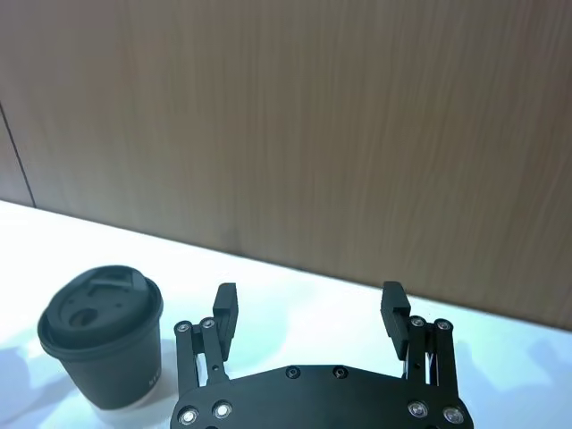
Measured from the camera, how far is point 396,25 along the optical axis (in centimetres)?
31.6

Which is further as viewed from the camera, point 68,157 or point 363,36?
point 68,157

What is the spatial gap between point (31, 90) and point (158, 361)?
1.470ft

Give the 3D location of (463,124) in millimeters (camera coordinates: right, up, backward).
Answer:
(169, 86, -335)

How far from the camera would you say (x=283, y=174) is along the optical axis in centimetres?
42.9

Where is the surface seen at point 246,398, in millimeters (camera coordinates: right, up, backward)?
(-13, -56, -107)

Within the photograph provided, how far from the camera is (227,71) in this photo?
1.288ft

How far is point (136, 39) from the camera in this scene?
1.352 ft

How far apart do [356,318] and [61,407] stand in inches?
11.81

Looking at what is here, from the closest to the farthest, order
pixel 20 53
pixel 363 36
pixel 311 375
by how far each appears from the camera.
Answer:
pixel 311 375 < pixel 363 36 < pixel 20 53

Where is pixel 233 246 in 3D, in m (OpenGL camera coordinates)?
(-0.078, -0.046, -0.509)

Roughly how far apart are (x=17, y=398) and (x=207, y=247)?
0.894 feet

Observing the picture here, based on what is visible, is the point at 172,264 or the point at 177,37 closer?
the point at 177,37

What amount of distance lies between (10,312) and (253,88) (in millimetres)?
381

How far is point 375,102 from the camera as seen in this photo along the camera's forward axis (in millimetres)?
353

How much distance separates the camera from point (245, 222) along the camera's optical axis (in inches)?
19.03

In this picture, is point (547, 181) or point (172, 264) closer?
point (547, 181)

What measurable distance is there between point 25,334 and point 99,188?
24.5cm

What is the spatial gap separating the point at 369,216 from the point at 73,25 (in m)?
0.433

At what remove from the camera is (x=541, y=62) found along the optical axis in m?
0.292

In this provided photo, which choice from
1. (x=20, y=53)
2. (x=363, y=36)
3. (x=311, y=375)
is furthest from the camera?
(x=20, y=53)

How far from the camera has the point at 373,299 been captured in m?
0.434

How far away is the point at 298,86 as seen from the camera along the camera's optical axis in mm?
373
